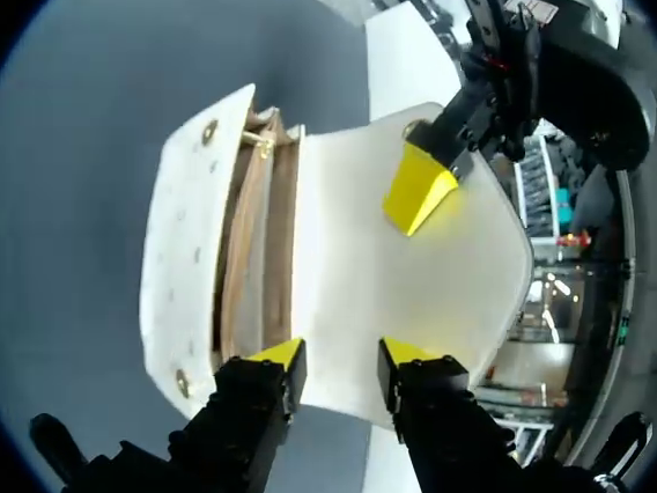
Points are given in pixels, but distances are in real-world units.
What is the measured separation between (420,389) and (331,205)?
0.116 m

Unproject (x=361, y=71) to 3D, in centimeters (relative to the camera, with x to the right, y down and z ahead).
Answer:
(6.4, -36.9, 41.8)

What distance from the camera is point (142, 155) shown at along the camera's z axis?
170 mm

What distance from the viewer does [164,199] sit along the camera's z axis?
0.165m

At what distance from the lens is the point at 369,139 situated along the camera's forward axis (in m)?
0.137

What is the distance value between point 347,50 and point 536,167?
2402 millimetres

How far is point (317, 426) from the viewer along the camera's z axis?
0.318 meters

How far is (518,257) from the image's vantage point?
0.085 m

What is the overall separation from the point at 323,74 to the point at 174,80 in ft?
0.824

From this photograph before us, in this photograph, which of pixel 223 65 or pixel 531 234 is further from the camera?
pixel 531 234

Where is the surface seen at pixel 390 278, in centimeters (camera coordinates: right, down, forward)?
(3.2, 1.7, 12.4)

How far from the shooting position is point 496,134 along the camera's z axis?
0.316ft

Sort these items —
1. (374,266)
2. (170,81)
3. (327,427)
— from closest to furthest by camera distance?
1. (374,266)
2. (170,81)
3. (327,427)

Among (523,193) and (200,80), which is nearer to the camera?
(200,80)

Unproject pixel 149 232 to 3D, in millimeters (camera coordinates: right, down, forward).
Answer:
(-158, -13, 174)

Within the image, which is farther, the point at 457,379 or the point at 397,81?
the point at 397,81

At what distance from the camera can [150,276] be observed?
16.2 centimetres

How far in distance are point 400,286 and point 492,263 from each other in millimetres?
48

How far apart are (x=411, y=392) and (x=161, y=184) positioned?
227mm

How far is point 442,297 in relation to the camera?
0.108 meters

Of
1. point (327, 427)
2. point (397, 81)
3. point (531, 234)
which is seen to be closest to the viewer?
point (327, 427)

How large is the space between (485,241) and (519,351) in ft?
13.463

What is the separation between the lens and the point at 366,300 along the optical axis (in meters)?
0.130
